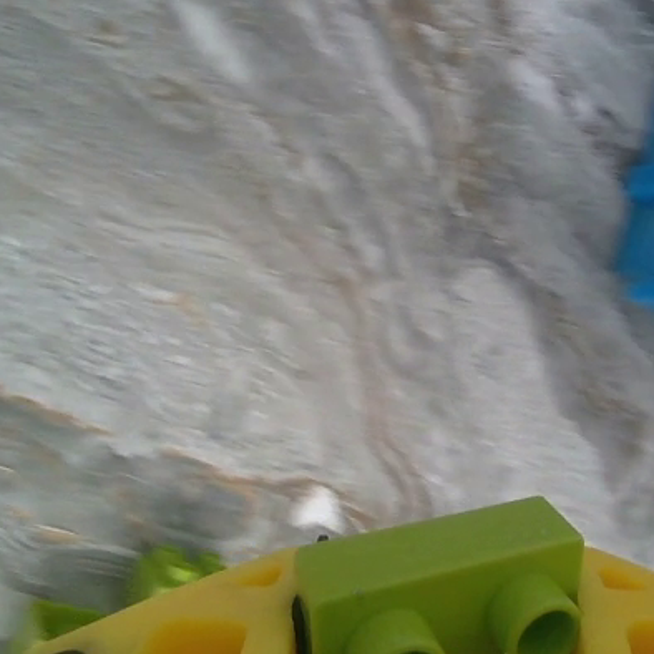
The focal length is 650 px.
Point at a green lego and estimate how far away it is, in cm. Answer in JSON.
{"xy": [442, 623], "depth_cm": 6.6}
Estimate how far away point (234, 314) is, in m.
0.24
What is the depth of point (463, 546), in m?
0.07
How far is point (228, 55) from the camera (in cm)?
22.8
